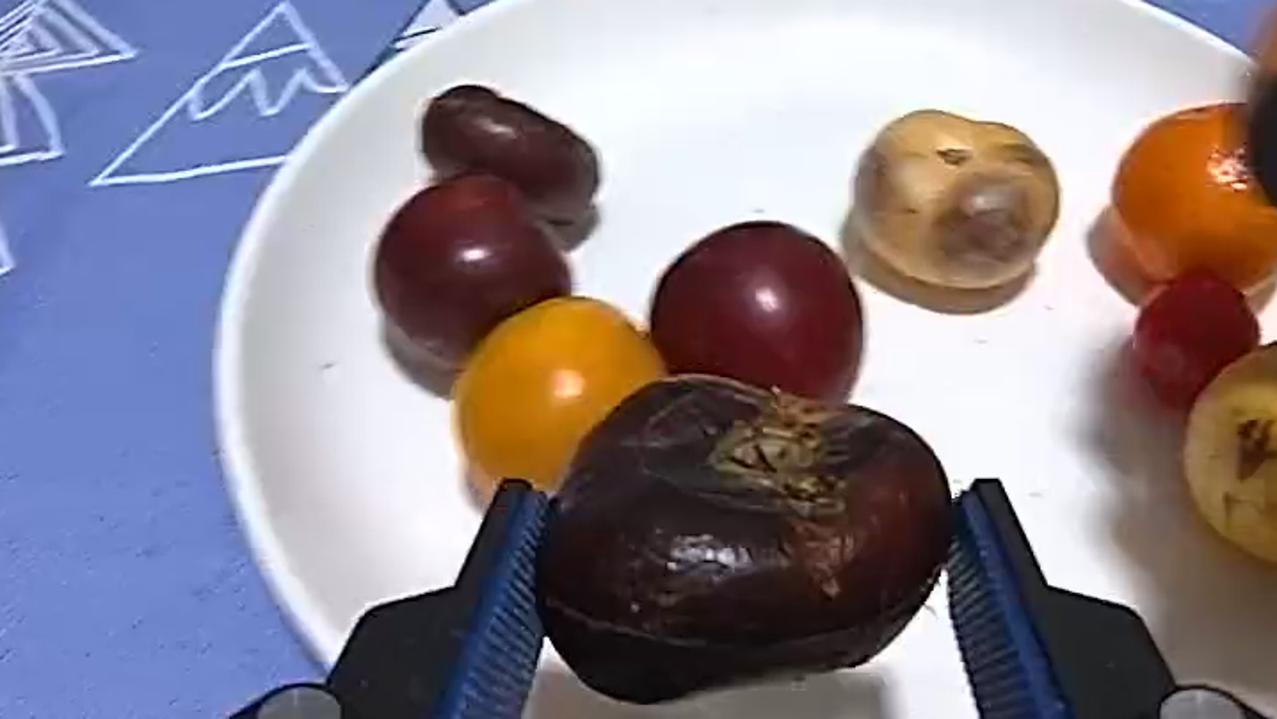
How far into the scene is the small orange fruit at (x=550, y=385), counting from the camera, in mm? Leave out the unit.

173

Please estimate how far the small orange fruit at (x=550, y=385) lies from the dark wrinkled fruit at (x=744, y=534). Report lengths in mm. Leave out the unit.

76

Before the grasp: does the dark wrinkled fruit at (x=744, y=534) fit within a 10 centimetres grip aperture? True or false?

true

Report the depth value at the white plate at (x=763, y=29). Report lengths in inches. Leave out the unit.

11.7

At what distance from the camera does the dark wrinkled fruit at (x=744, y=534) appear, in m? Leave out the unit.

0.103

